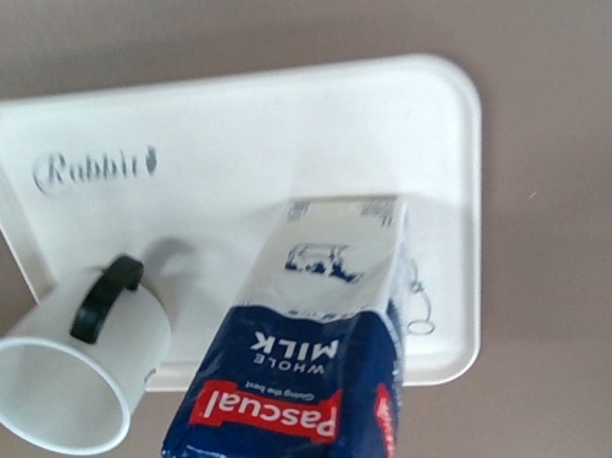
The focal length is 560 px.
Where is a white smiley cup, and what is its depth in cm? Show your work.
Location: (62, 380)
Edge pixels: (12, 430), (157, 303)
Span in pixels = √((157 − 12)² + (430 − 303)²) = 193 px
Physical span ≈ 11.8 cm
Depth = focal length × physical span / span in pixels = 560 × 11.8 / 193 = 34.2 cm
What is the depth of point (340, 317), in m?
0.234
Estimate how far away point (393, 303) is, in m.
0.262
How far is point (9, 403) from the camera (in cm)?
34.8
